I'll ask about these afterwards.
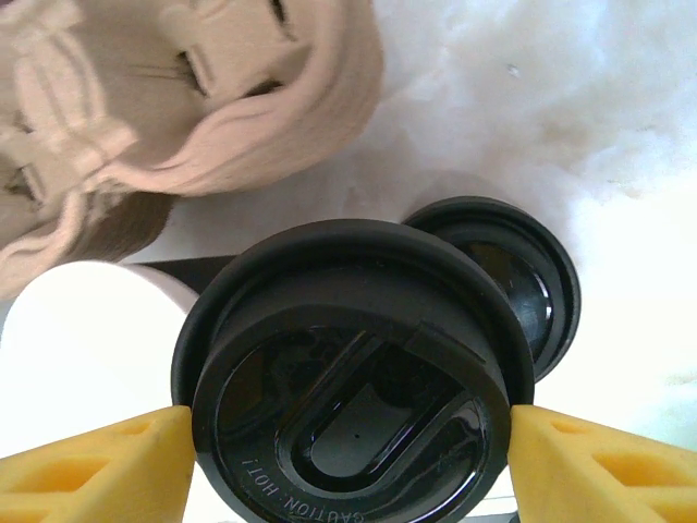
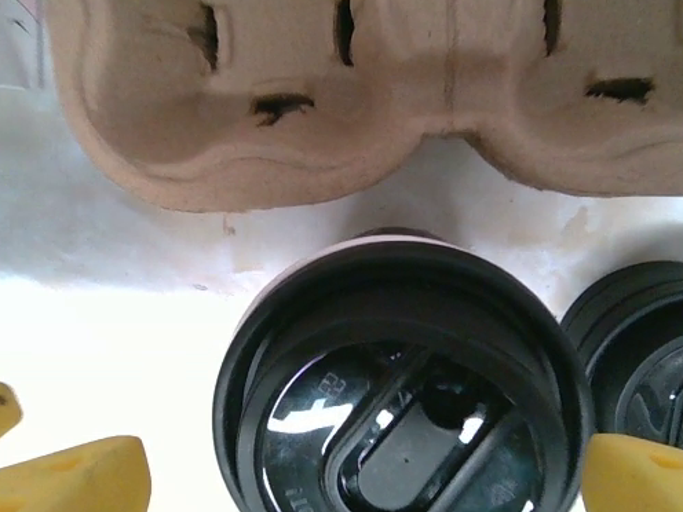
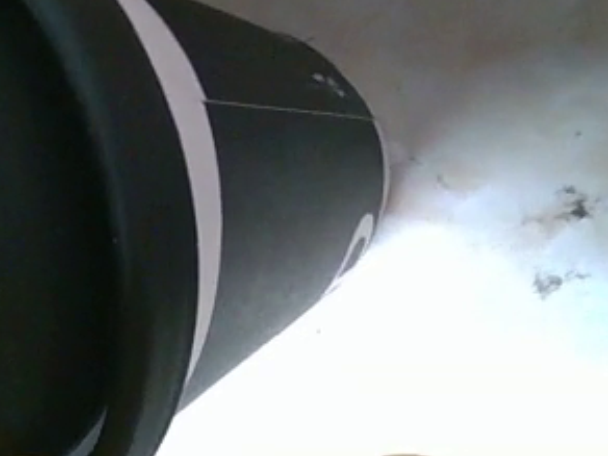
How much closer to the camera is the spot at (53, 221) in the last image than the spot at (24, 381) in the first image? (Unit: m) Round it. 0.07
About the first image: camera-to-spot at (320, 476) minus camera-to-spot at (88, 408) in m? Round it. -0.05
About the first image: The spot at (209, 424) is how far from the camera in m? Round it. 0.09
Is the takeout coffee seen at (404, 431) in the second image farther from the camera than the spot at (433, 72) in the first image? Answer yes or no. No.
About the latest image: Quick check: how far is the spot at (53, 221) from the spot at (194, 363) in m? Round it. 0.03
